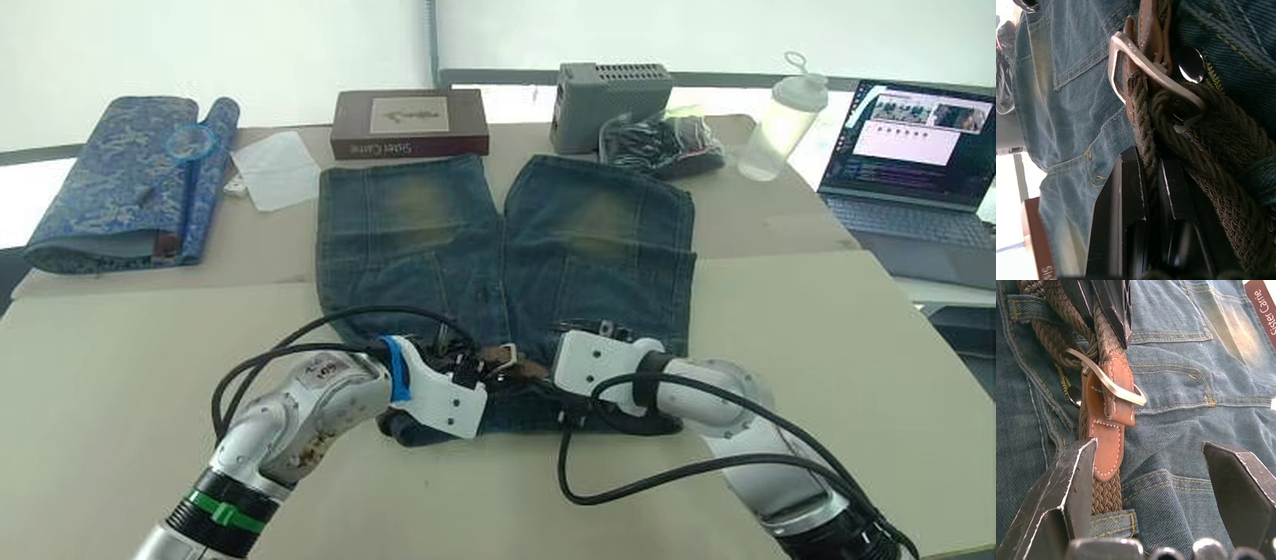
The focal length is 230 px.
Prompt: Compute the norm of the vector from the braided belt at (1219, 169) to pixel (1254, 163). Measure in centimetres.
Response: 1.2 cm.

Prompt: How much more remote from the camera is pixel (1097, 35) than the braided belt at (1219, 169) (centimetres)?
Response: 10.0 cm.

Prompt: Distance from pixel (1054, 16) to pixel (1135, 107) (centimetres)?
Response: 22.3 cm.

Prompt: Please report the distance between the lens and pixel (1163, 163). Measure in centimetres.
Response: 7.2 cm.

Prompt: Can you measure pixel (1255, 196) to pixel (1097, 35) (centimetres)?
Response: 15.8 cm.

